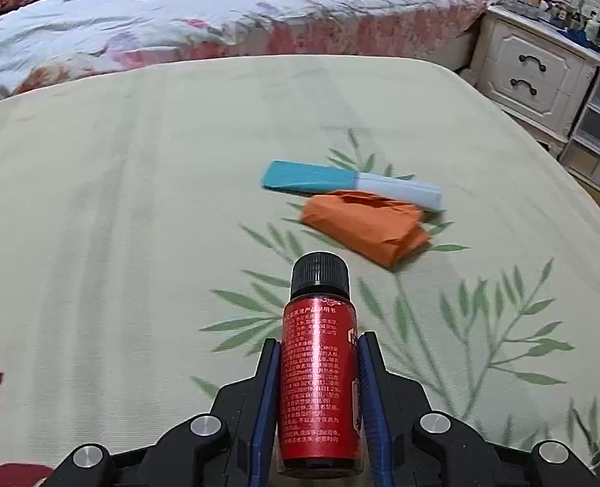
**Question:** Farther one, pixel 236,304 or pixel 394,50?
**Answer:** pixel 394,50

**Question:** Which object has the greater depth, pixel 256,232 or pixel 289,27?
**Answer:** pixel 289,27

**Question:** What's the depth of pixel 52,436 in this frame?
**Answer:** 0.108 meters

**Question:** For this image, is pixel 484,427 less than 0.049 meters away from the camera? True or false?
**Answer:** false

